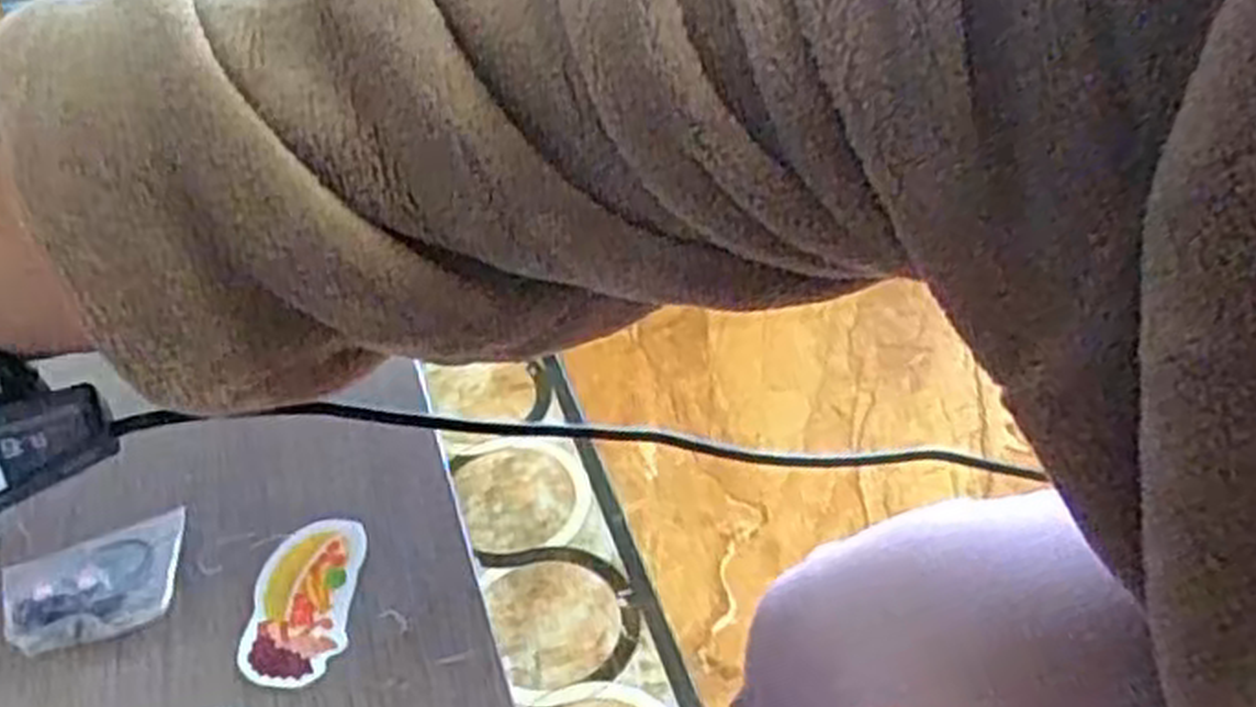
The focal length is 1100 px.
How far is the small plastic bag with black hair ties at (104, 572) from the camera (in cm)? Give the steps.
Edges: (3, 620), (179, 559)
Real span ≈ 6.3 cm
Span in the image = sqrt((179 - 3)^2 + (620 - 559)^2) = 186 px
Depth = focal length * real span / span in the image = 1100 * 6.3 / 186 = 37.3 cm
